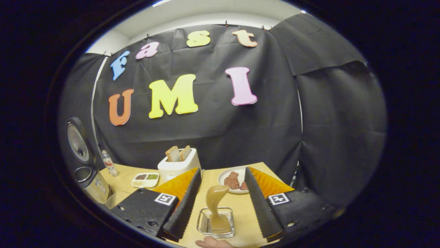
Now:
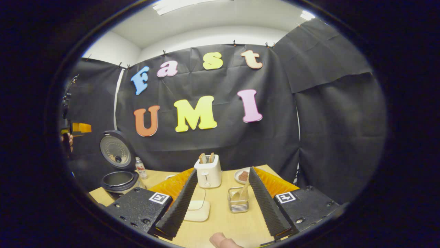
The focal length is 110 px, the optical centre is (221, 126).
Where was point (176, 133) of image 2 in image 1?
[149, 119]
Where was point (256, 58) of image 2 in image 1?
[250, 37]
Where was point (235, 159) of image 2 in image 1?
[221, 153]
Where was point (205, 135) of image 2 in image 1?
[184, 122]
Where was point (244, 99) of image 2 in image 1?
[234, 77]
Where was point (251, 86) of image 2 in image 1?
[243, 64]
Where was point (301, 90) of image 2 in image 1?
[305, 73]
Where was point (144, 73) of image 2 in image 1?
[124, 57]
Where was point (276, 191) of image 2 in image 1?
on the gripper
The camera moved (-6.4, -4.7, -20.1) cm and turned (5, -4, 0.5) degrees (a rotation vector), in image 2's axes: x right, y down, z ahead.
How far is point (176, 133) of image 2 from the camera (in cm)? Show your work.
In image 1: (149, 119)
Lens distortion: too large to triangulate
Estimated depth ≈ 87.2 cm
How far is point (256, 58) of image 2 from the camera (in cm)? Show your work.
In image 1: (250, 37)
Lens distortion: too large to triangulate
Estimated depth ≈ 93.1 cm
